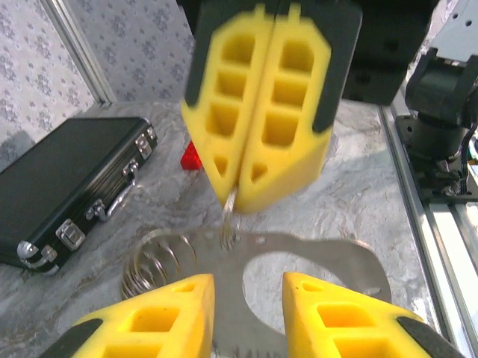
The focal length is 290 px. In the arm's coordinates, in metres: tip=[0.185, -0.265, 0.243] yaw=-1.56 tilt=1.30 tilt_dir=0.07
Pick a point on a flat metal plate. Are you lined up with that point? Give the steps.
Flat metal plate: pixel (314, 250)
Where the gripper would land if lowered straight down: below the image
Error right in the image: about 0.042 m
Error up in the image: about 0.166 m
Image right, in the arm's axes = (cos(yaw), sin(yaw)) = (cos(-1.56), sin(-1.56)) = (0.011, -1.000)
Image up, in the arm's axes = (-sin(yaw), cos(yaw)) = (1.000, 0.011)
Move = error right * image right + error up * image up = 0.042 * (0.011, -1.000) + 0.166 * (1.000, 0.011) = (0.166, -0.040) m
New position = tip + move = (0.185, -0.265) + (0.166, -0.040) = (0.351, -0.305) m
Distance to move = sqrt(0.166^2 + (-0.040)^2) = 0.171 m
Lined up (within 0.02 m)? 0.171 >= 0.02, so no
